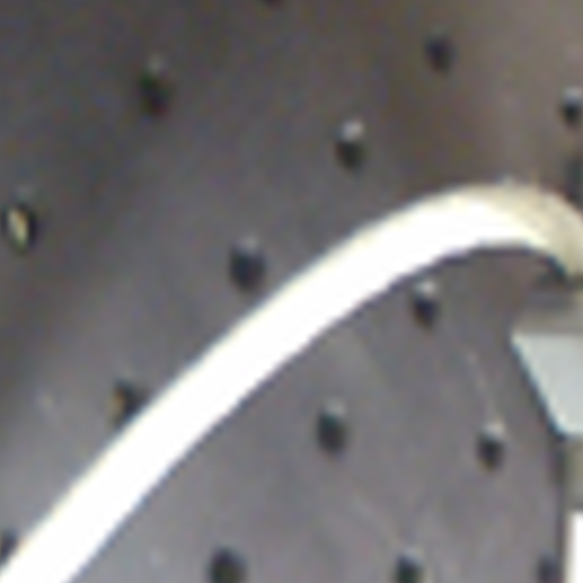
Compared with the surface at column 560, row 128, is the surface at column 128, row 552 farther from the camera? Reply YES or NO.
Answer: NO
Between the surface at column 207, row 331 and the surface at column 525, row 552, which is further from where the shot was taken?
Answer: Comparing the surface at column 207, row 331 and the surface at column 525, row 552, the more distant object is the surface at column 525, row 552.
I want to know how far the surface at column 269, row 75 is from the camera.
Answer: The depth of the surface at column 269, row 75 is 14.4 cm.
What depth does the camera see the surface at column 145, row 234 at?
Answer: From where the picture was taken, the surface at column 145, row 234 is about 13.3 cm away.
